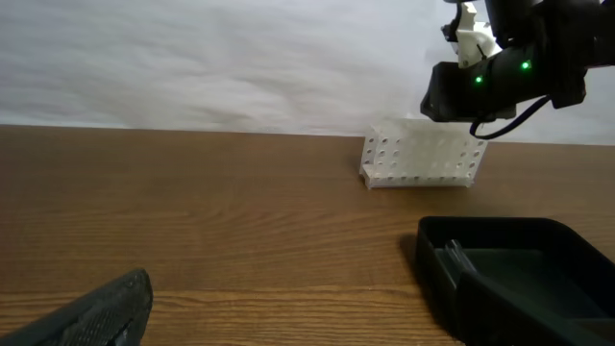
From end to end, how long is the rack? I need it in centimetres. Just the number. 18.6
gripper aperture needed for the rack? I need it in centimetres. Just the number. 10.4
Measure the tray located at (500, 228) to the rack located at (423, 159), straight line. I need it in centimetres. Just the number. 14.5
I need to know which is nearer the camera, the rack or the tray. tray
